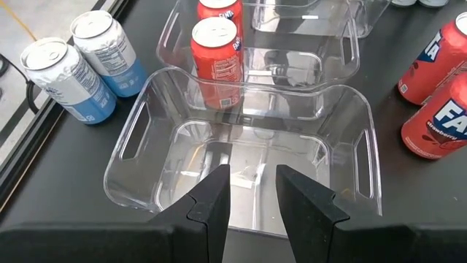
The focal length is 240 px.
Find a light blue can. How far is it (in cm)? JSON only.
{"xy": [103, 44], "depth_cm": 30.6}
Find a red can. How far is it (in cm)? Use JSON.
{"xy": [440, 63], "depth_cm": 30.4}
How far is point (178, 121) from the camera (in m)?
0.356
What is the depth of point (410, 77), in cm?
35.4
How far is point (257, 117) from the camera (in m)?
0.364
